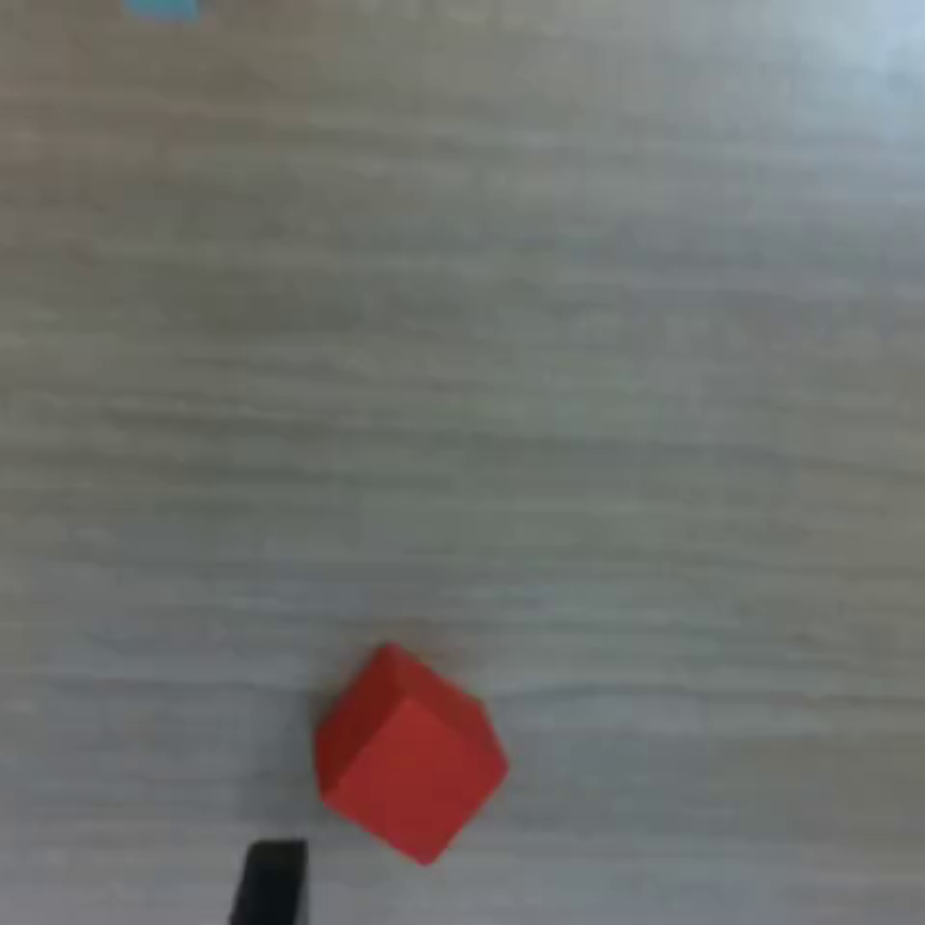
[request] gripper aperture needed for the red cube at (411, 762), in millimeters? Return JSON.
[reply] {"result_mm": 34}
